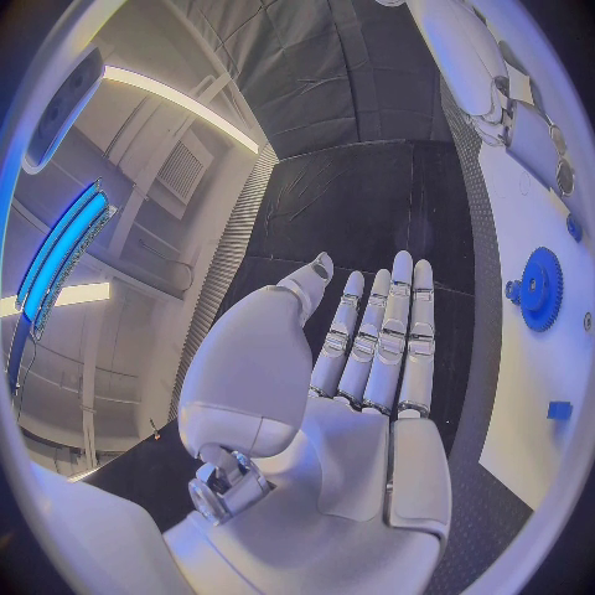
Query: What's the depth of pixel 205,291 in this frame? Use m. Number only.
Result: 1.533
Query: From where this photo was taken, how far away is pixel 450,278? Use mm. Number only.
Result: 496
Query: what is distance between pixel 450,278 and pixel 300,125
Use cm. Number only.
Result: 110.8
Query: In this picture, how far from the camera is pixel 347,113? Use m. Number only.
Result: 0.761
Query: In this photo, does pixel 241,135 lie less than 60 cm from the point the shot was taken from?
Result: no
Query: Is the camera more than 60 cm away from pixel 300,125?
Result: yes
